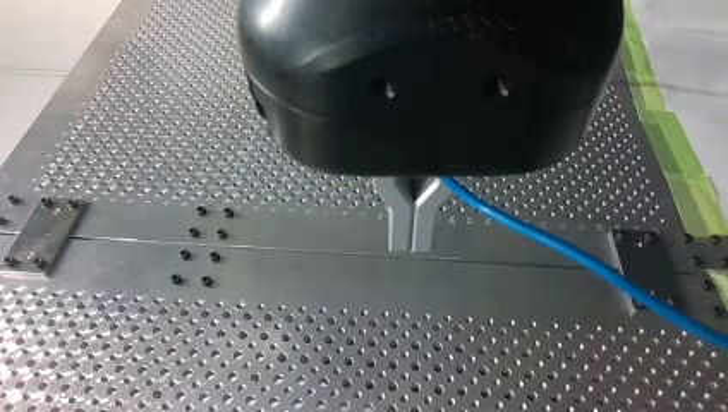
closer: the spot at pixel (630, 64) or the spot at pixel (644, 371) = the spot at pixel (644, 371)
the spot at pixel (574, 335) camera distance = 19.2 inches
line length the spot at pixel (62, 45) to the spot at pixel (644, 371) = 70.0 inches
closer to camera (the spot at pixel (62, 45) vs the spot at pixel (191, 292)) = the spot at pixel (191, 292)
